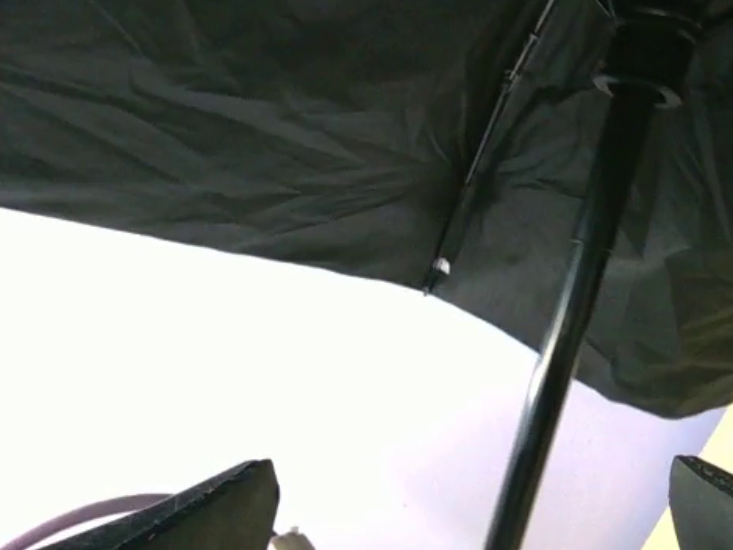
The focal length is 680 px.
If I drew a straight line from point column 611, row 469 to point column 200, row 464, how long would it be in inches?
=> 16 inches
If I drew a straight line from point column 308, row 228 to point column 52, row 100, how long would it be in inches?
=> 7 inches
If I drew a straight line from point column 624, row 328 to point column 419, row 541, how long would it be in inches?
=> 12 inches
